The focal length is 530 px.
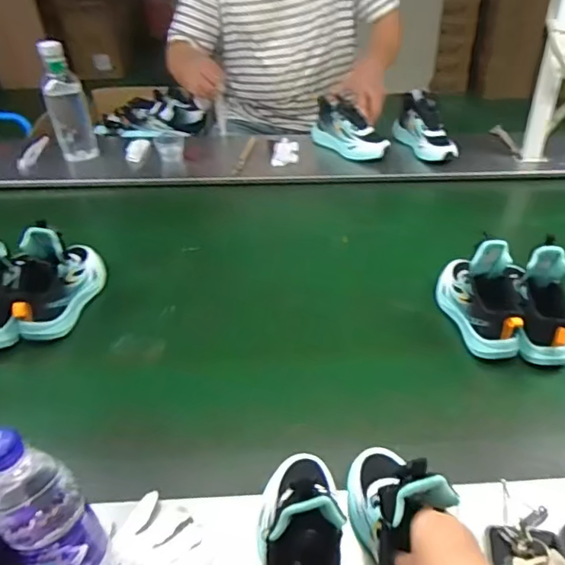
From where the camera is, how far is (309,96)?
154.4 centimetres

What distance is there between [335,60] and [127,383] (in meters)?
1.149

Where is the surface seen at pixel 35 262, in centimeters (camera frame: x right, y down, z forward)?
(-37.9, -2.8, 86.6)

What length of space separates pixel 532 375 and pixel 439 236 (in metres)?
0.481

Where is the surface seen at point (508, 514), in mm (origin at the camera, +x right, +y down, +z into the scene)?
(248, 254, 550)

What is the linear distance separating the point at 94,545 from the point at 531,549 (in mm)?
418

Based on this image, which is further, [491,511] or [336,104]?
[336,104]

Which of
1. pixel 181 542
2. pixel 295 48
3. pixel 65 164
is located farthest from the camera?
pixel 295 48

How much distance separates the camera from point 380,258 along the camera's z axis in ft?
3.600

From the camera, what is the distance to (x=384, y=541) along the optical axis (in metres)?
0.454

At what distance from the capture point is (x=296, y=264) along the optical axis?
1066 mm

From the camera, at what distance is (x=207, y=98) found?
126.2 cm

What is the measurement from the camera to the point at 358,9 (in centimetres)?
148.0

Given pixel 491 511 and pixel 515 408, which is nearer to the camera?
pixel 491 511

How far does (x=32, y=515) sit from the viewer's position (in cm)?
43.7

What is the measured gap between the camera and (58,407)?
74.2 cm

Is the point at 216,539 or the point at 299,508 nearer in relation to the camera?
the point at 299,508

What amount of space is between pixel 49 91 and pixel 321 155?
59.2cm

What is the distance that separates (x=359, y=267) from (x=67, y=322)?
538mm

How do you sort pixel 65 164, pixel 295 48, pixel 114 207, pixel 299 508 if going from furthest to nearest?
pixel 295 48 > pixel 65 164 > pixel 114 207 > pixel 299 508

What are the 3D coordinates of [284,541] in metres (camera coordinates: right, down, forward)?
(0.003, 0.232, 0.465)

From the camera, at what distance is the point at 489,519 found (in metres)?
0.547

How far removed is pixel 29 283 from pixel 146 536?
1.550 ft
